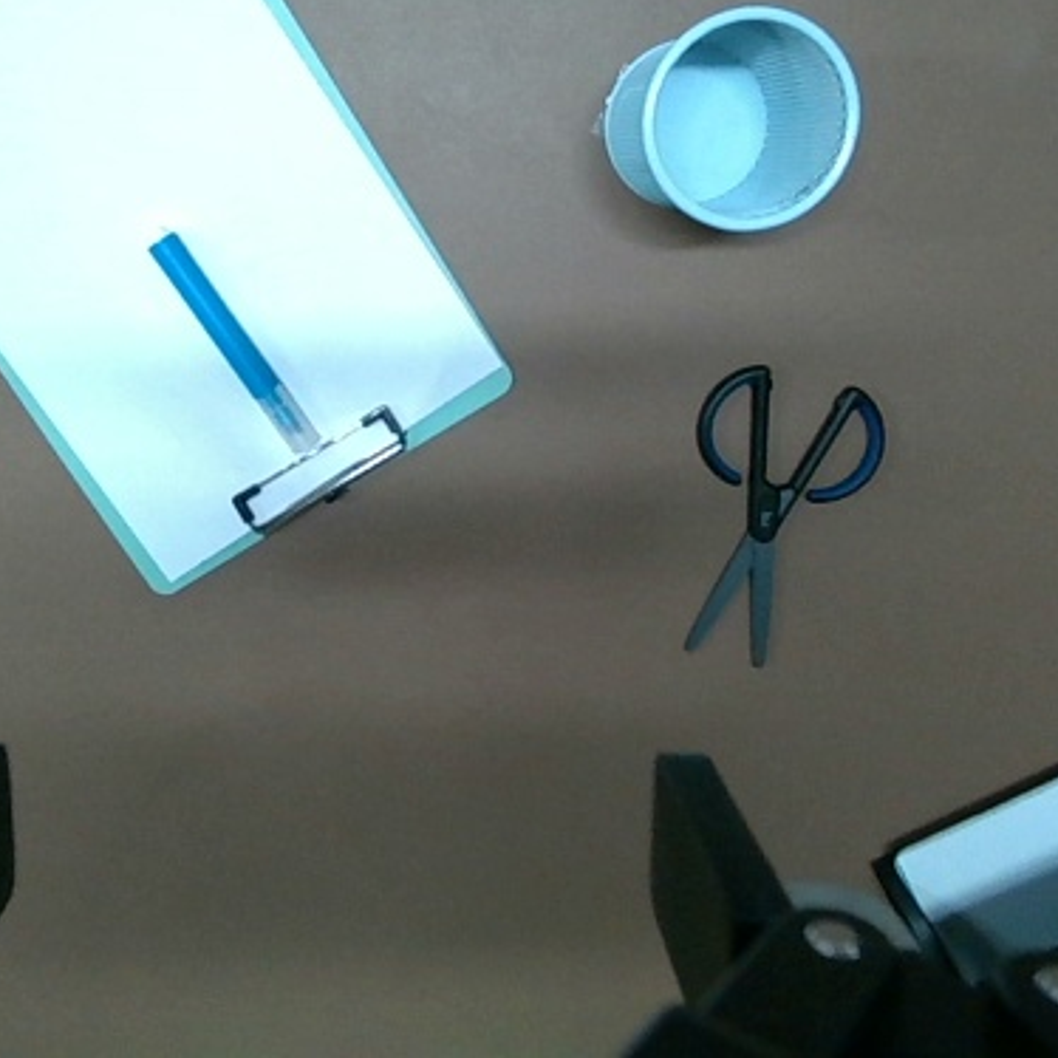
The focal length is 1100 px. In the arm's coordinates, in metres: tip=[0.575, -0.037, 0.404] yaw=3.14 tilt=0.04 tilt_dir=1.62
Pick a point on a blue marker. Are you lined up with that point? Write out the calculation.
Blue marker: at (171, 253)
Going straight down, the gripper lands at: (384, 381)
Gap right in the image ~ -0.104 m
Gap up in the image ~ 0.067 m
Image right, in the arm's axes = (cos(yaw), sin(yaw)) = (cos(3.14), sin(3.14)) = (-1.000, 0.002)
Image up, in the arm's axes = (-sin(yaw), cos(yaw)) = (-0.002, -1.000)
Move = gap right * image right + gap up * image up = -0.104 * (-1.000, 0.002) + 0.067 * (-0.002, -1.000) = (0.104, -0.067) m
Goal = tip + move = (0.575, -0.037) + (0.104, -0.067) = (0.679, -0.104) m
Distance to move = sqrt(0.104**2 + (-0.067)**2) = 0.124 m
Lined up (within 0.02 m)? 0.124 >= 0.02, so no
